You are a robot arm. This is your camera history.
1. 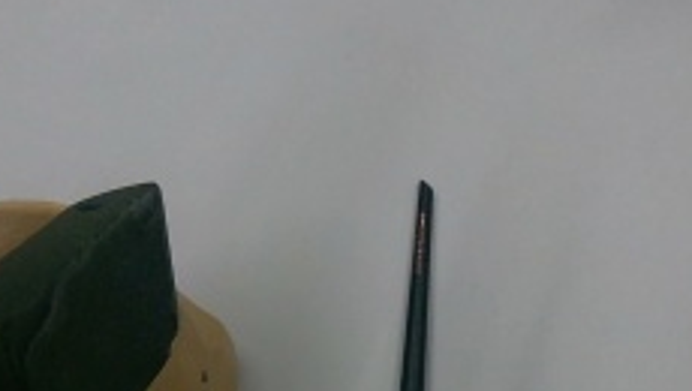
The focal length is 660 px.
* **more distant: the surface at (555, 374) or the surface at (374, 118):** the surface at (374, 118)
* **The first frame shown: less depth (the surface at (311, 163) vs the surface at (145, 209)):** the surface at (145, 209)
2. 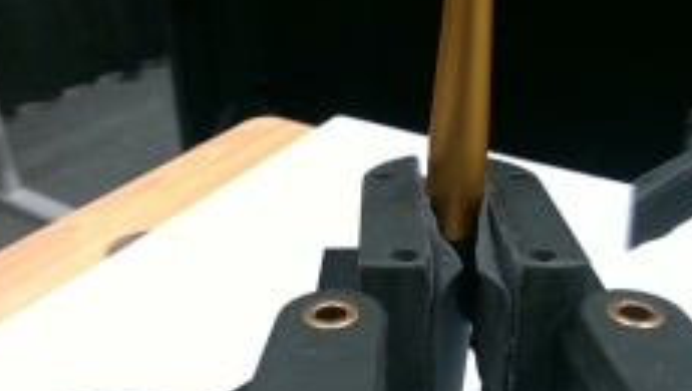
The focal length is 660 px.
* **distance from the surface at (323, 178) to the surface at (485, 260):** 45.9 cm
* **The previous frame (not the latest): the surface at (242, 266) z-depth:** 23.8 cm
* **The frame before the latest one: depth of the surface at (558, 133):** 24.8 cm
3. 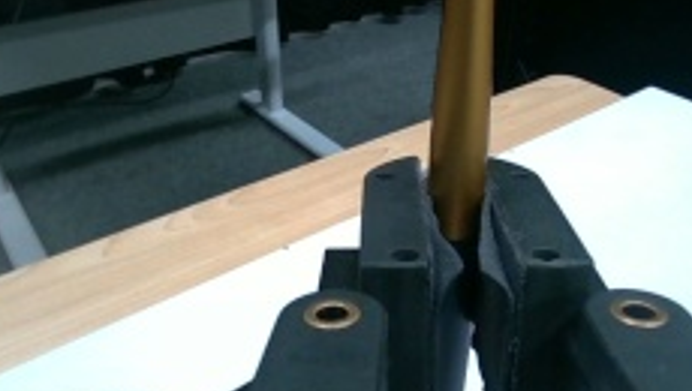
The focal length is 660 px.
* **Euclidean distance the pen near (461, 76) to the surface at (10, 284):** 36.5 cm
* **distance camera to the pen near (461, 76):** 9.9 cm
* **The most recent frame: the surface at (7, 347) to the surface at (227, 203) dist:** 16.4 cm
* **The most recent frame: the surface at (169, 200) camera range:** 164.6 cm
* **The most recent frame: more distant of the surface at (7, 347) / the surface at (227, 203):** the surface at (227, 203)
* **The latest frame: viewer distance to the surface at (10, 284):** 38.9 cm
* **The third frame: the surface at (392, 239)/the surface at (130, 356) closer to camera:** the surface at (392, 239)
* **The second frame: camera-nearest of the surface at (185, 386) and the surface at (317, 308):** the surface at (317, 308)
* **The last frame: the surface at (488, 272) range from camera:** 8.9 cm
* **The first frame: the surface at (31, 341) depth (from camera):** 6.6 cm
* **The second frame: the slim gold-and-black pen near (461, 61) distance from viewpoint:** 9.7 cm
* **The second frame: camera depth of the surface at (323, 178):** 55.0 cm
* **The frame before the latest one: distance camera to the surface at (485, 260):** 9.3 cm
